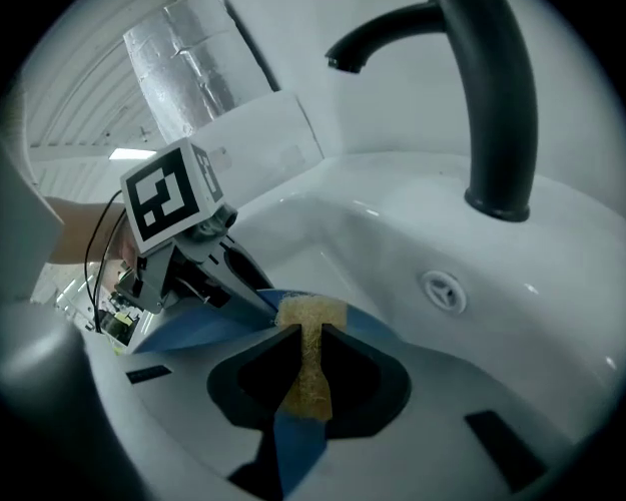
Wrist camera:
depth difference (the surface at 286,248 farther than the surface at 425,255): 200 millimetres
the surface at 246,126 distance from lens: 293 millimetres
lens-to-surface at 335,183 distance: 203 millimetres
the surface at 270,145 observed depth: 333 millimetres
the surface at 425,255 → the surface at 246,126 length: 440 millimetres
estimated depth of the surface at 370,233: 130 millimetres
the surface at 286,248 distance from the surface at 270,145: 276 millimetres
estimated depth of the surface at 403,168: 141 millimetres
